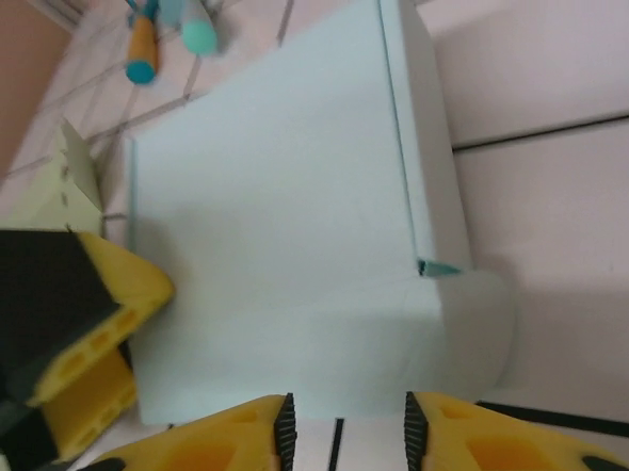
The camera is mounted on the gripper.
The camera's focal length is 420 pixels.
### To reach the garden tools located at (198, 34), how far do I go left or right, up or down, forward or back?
0.107 m to the left, 0.084 m up, 0.279 m forward

